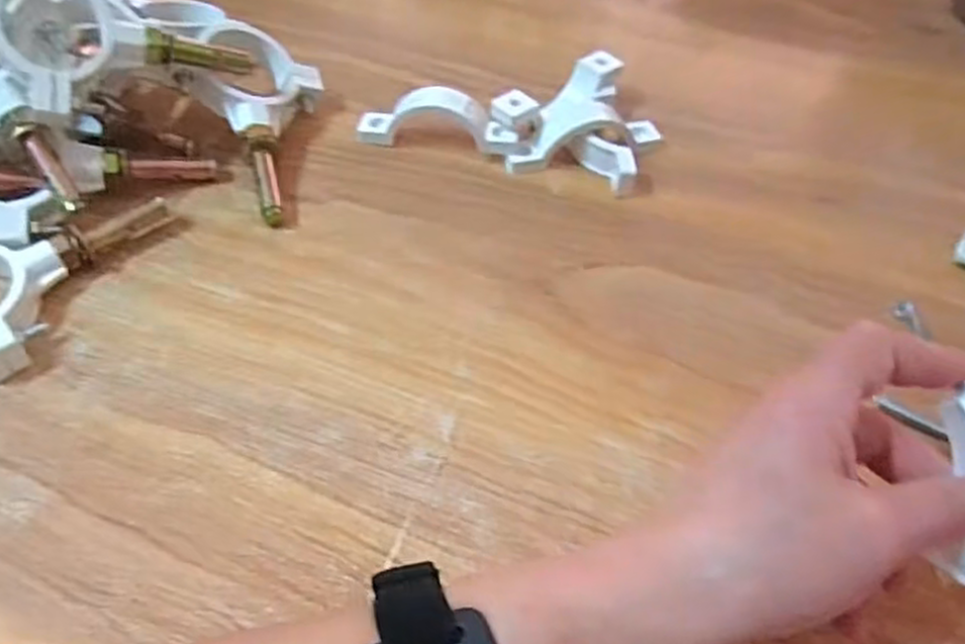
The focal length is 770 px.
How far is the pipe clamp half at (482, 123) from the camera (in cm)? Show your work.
Opposite edges: (360, 117), (539, 126)
Real size ~ 9.9 cm
Apparent size = sqrt((539 - 360)**2 + (126 - 117)**2) = 179 px
Depth = focal length * real size / apparent size = 770 * 9.9 / 179 = 42.6 cm
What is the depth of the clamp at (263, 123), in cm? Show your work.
Opposite edges: (312, 66), (266, 224)
Real size ~ 8.9 cm
Apparent size = sqrt((312 - 266)**2 + (224 - 66)**2) = 165 px
Depth = focal length * real size / apparent size = 770 * 8.9 / 165 = 41.5 cm
